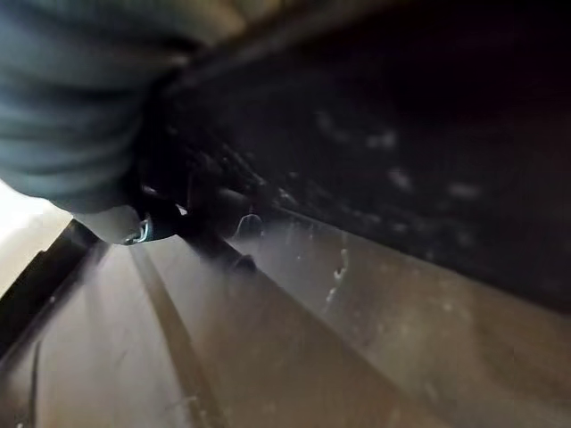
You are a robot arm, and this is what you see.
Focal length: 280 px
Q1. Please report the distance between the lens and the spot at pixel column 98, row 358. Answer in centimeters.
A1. 12.4 centimeters

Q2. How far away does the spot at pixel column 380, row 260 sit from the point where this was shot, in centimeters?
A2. 7.1 centimeters

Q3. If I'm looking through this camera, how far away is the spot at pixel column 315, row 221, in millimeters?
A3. 87 millimeters

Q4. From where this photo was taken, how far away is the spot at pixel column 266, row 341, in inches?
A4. 3.1 inches

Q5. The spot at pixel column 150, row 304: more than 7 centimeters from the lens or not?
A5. yep

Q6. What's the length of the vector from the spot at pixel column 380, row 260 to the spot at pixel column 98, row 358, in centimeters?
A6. 12.7 centimeters

